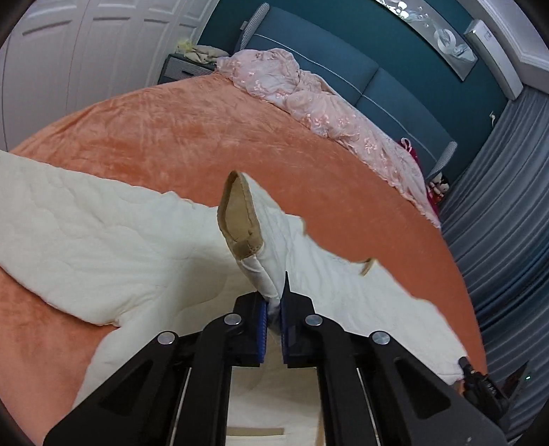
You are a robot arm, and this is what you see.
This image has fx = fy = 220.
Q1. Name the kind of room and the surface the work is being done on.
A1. This is a bedroom, and the work is being done on a bed with an orange cover.

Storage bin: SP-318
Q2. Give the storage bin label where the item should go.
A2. SP-318

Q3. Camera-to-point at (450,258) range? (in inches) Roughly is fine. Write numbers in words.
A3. Thirty-eight inches.

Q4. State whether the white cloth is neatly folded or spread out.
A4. Spread out, partly lifted

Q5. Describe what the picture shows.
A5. A black gripper lifts part of a white garment-like cloth lying on an orange-covered bed, with bunched pale pink floral fabric by a dark teal headboard and grey curtains to the right.

